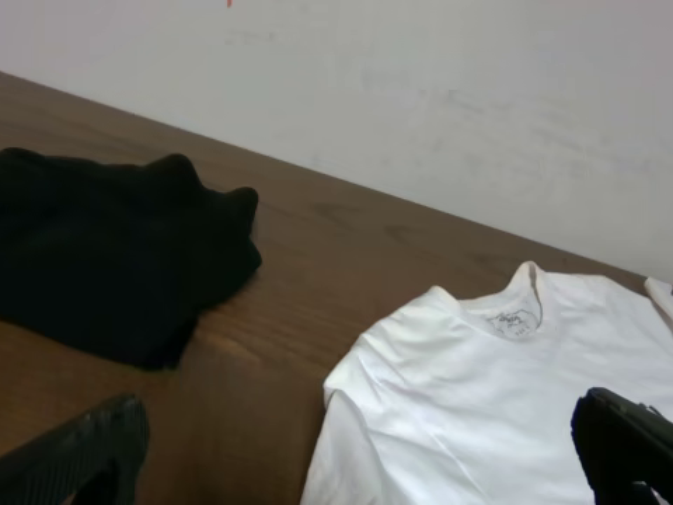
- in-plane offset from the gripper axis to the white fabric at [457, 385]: right 0.073 m, down 0.172 m
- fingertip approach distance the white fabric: 0.199 m
